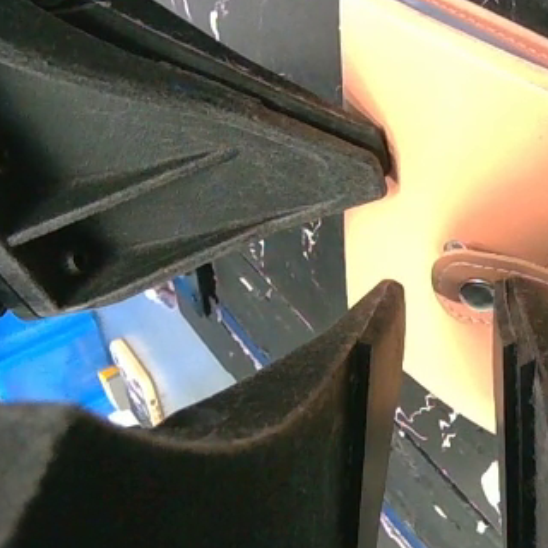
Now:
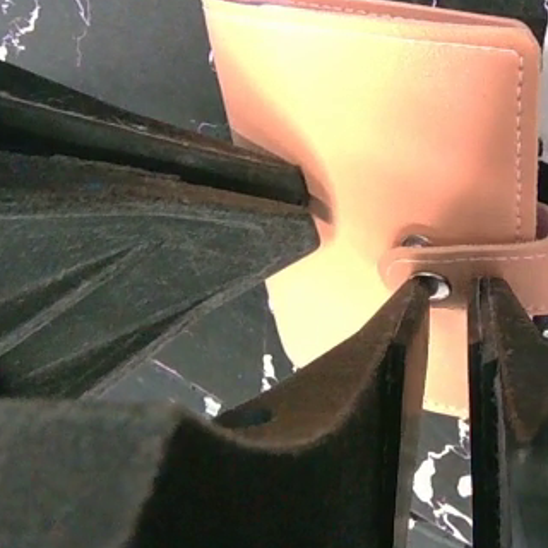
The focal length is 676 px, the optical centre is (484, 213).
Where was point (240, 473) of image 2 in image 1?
on the gripper
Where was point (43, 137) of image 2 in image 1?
[163, 56]
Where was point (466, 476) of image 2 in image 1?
hidden
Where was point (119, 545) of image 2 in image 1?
on the gripper
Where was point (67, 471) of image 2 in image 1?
on the gripper
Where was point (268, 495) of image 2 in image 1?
on the gripper
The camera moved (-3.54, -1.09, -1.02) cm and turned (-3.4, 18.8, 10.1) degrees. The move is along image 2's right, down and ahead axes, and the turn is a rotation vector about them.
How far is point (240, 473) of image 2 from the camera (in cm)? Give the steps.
Same point in image 1: it moves with the camera, so can't triangulate
Estimated depth ≈ 4.0 cm
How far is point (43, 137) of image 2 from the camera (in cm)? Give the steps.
Same point in image 1: (163, 56)
Lens distortion: small
Without the rotation = (163, 56) rotated by (3.4, -18.8, -10.1) degrees = (-218, 64)
Shift in x = -218 - 43 = -261 px
Pixels from centre = -218 - 484 = -702 px
Depth = (focal length * move right - pixels from centre * move ahead) / shift = (676 * (-3.54) - (-702) * (-1.02)) / (-261) = (-2393.04 - 716.04) / (-261) = -3109.08 / (-261) = 11.9 cm
